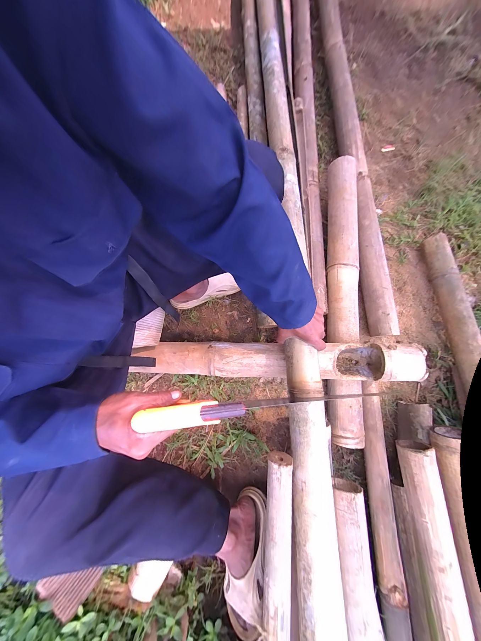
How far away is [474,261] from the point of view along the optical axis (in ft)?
2.104

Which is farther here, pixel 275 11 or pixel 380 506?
pixel 275 11

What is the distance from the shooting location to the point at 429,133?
72.8cm

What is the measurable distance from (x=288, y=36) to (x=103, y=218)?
128.3cm

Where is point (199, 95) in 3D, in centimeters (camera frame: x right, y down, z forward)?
(-3.4, -18.6, 16.7)

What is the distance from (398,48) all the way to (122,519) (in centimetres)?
183.5

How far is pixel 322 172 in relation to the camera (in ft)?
2.487

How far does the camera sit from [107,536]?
35.0 centimetres

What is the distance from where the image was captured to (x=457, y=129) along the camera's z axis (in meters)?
0.719

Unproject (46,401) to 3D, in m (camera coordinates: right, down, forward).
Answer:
(-0.255, 0.107, 0.266)

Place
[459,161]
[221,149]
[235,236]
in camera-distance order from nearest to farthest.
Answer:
[221,149]
[235,236]
[459,161]

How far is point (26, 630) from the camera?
16.14 inches

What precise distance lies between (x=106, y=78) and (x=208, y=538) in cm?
69.9

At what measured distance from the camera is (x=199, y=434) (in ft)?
1.959

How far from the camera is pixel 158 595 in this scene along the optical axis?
49.0cm

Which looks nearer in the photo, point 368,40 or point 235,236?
point 235,236

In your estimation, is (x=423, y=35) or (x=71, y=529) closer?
(x=71, y=529)

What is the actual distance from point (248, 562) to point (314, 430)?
37.0 cm

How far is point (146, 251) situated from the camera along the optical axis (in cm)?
36.4

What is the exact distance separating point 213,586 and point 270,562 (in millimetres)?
329

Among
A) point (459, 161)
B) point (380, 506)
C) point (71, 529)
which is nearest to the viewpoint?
point (71, 529)

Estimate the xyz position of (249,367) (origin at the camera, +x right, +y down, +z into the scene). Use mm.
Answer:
(22, 117, 506)

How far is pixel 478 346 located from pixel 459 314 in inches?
3.58
